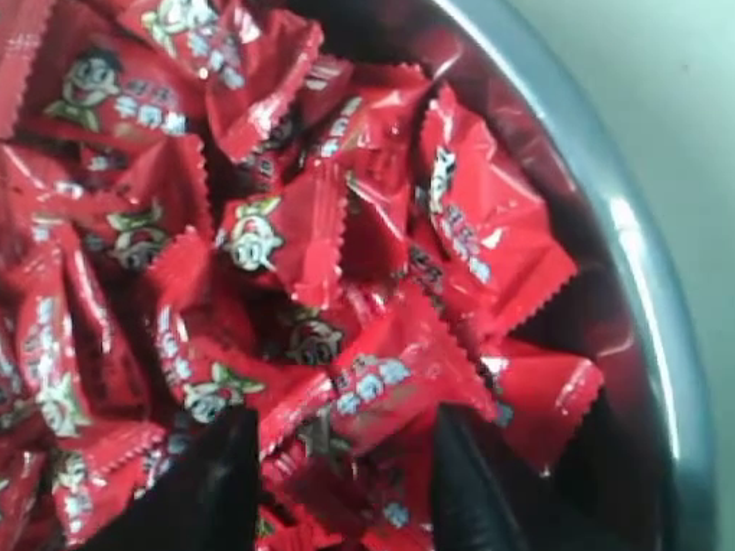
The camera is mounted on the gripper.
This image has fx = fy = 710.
Say which is more distant from the camera: the point at (425,372) or the point at (693,263). the point at (693,263)
In this picture, how far from the camera is the point at (425,297)? Answer in cm. 13.4 cm
I need to know: is the red candies located at (268,231) over 20 cm from the camera? Write 1 for yes and 0 for no. 0
How far is the point at (105,466) from where the picture was taken? Answer in cm. 13.8 cm
distance from camera to the point at (322,251)? Answer in cm. 12.6 cm
How far into the scene is the point at (603,344), counting from the camera? Answer in cm. 12.4 cm
Report the depth value at the point at (280,338). Answer in cm. 14.1 cm
